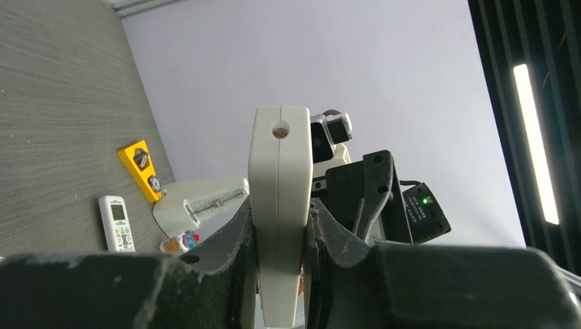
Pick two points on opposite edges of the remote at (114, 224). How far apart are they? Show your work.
Physical size ≈ 3.9 cm
Edges: (103, 227), (128, 221)
Apparent size = √((128 − 103)² + (227 − 221)²) = 26 px
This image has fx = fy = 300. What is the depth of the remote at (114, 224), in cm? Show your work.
Distance = focal length × physical size ÷ apparent size = 300 × 3.9 ÷ 26 = 45.0 cm
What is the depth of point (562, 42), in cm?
191.1
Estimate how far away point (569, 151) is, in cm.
198.0
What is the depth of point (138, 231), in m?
0.549
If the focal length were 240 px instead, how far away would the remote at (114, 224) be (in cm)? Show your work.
Distance = focal length × physical size ÷ apparent size = 240 × 3.9 ÷ 26 = 36.0 cm
